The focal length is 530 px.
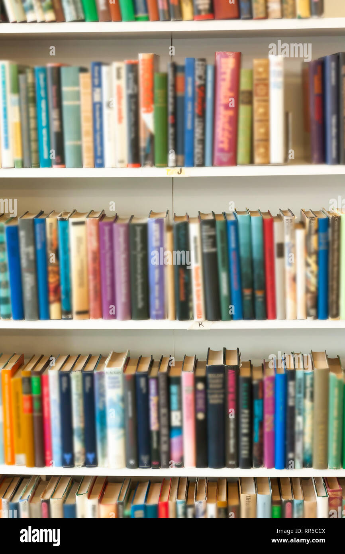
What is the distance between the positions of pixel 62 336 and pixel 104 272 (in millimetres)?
373

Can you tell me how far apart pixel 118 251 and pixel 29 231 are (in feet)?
0.75

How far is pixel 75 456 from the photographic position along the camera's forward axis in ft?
4.67

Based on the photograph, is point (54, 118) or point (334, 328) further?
point (334, 328)

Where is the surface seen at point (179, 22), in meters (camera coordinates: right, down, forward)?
(0.02, -0.60, 1.26)

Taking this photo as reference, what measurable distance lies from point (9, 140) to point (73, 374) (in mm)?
609

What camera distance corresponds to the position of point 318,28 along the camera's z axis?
125 cm

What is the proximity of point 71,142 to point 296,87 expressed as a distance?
2.02 feet

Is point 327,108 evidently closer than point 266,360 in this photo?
Yes

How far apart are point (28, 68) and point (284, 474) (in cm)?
121

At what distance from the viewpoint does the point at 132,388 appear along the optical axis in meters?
1.39

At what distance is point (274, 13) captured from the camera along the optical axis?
124 cm

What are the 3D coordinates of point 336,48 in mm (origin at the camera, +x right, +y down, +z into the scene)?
(440, -614, 1434)

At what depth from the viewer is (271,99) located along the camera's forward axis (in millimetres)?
1244

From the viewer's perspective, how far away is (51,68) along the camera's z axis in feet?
4.11

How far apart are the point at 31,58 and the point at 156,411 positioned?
1.01 meters

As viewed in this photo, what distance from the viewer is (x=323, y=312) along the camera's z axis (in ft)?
4.39

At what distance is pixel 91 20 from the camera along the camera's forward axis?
1267 mm

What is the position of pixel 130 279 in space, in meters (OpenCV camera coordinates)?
(-0.11, 0.01, 1.34)

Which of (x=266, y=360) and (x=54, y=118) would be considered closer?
(x=54, y=118)

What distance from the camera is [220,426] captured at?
4.57 ft
